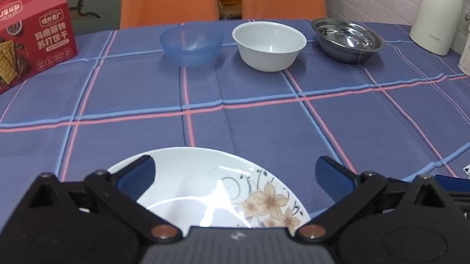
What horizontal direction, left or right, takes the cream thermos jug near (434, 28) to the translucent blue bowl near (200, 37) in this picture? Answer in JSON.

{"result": "left"}

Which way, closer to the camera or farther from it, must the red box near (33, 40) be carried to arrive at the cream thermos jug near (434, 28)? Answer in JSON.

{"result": "farther"}

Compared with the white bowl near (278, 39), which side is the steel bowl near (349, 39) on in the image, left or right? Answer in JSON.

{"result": "right"}

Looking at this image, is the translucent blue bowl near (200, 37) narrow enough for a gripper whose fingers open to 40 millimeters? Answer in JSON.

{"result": false}

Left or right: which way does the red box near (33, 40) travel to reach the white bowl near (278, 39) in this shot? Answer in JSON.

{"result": "right"}

